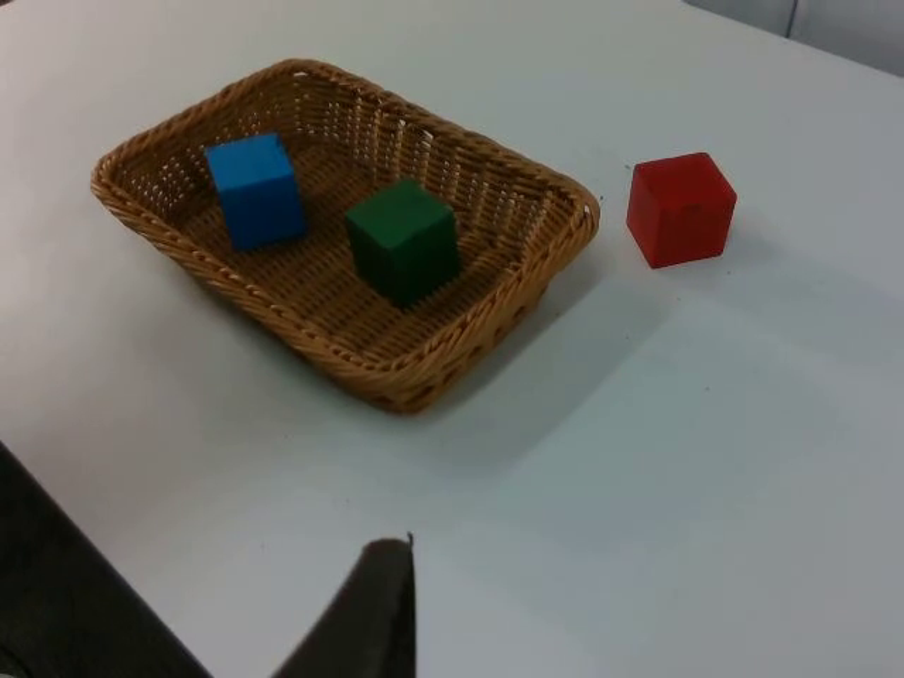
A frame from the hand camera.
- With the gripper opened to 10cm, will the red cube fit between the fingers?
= yes
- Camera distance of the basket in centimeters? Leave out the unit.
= 46.0
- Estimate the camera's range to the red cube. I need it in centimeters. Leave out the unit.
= 52.4
